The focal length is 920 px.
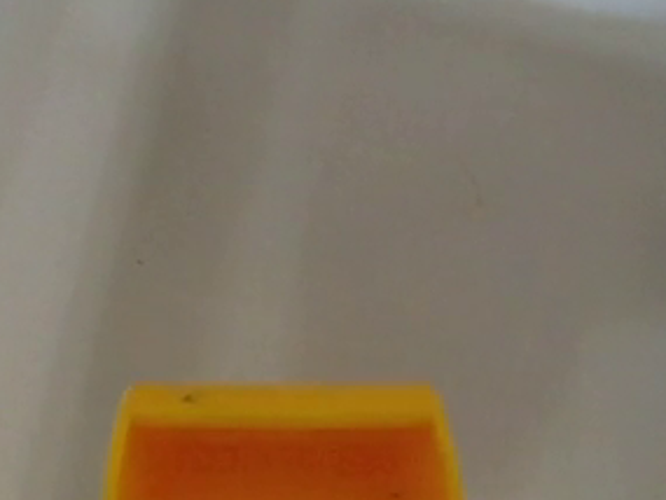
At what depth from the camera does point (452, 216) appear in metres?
0.152

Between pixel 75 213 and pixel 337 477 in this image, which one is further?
pixel 75 213

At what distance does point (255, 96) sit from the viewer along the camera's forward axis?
14.9 centimetres

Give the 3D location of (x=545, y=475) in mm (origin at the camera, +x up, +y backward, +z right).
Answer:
(-38, -156, 36)

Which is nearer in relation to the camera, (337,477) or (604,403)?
(337,477)

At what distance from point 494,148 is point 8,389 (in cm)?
9.0

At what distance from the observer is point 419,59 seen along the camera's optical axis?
15.0 cm

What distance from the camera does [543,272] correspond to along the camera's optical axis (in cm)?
15.3

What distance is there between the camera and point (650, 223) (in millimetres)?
153

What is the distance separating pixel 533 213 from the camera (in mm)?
152

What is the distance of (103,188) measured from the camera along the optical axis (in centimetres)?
15.0

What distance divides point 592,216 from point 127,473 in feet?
0.323

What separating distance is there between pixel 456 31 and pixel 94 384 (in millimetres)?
83

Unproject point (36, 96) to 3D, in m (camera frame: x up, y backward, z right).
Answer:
(0.025, -0.148, -0.048)

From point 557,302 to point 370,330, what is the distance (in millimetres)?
31

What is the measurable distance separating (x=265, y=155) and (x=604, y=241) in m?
0.057

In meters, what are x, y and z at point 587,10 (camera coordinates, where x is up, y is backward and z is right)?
(0.037, -0.149, 0.040)

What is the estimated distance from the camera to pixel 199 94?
0.489 ft

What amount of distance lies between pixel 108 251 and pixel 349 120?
0.045 metres

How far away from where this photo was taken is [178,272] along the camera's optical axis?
0.496ft

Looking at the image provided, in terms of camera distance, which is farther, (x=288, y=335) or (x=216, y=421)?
(x=288, y=335)
